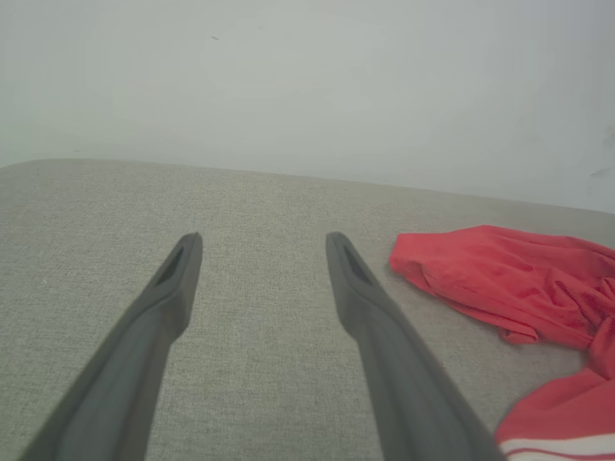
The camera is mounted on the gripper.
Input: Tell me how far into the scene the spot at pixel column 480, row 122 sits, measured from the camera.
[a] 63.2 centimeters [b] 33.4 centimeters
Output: [a] 63.2 centimeters
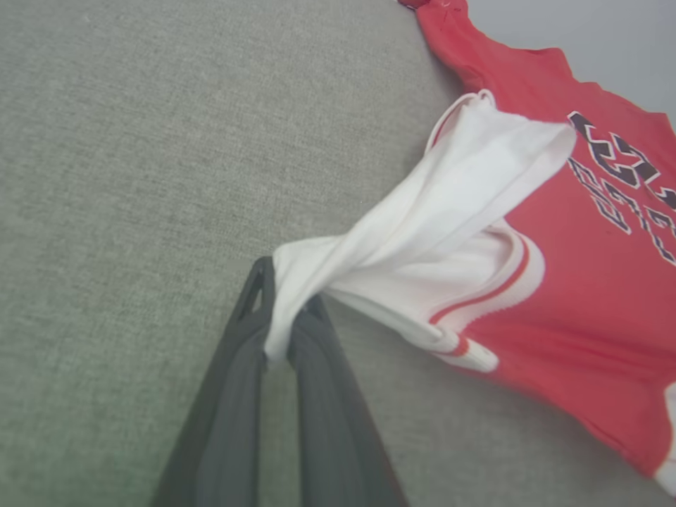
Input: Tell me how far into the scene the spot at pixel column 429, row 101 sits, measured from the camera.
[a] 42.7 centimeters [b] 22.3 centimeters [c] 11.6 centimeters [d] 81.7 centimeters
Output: [b] 22.3 centimeters
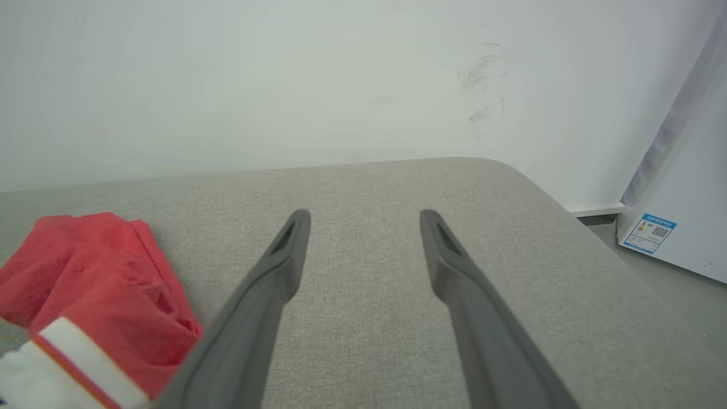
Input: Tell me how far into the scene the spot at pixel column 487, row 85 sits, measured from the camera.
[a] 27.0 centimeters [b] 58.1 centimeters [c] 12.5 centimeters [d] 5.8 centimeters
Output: [b] 58.1 centimeters
